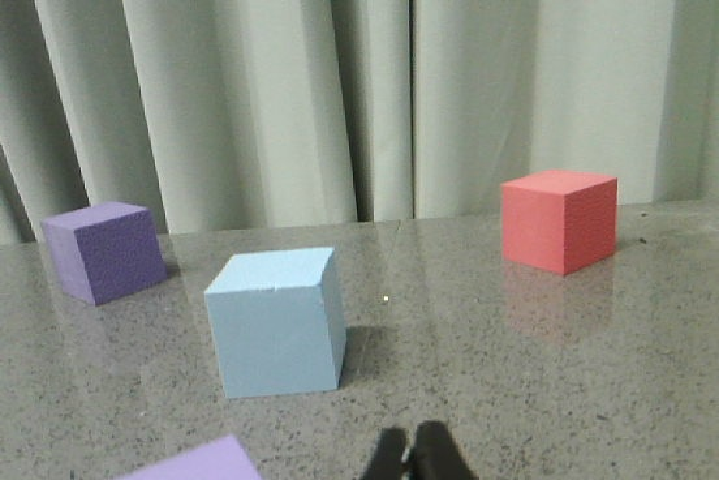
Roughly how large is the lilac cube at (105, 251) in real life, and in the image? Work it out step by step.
Actual span ≈ 7.9 cm
Edges: (55, 265), (157, 238)
Span in the image = √((157 − 55)² + (265 − 238)²) = 106 px
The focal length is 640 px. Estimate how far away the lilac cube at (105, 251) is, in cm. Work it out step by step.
Depth = focal length × actual span / span in the image = 640 × 7.9 / 106 = 47.7 cm
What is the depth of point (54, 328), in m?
0.453
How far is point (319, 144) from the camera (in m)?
0.616
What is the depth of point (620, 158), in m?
0.619
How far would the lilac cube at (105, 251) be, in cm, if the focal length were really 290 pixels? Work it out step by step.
Depth = focal length × actual span / span in the image = 290 × 7.9 / 106 = 21.6 cm
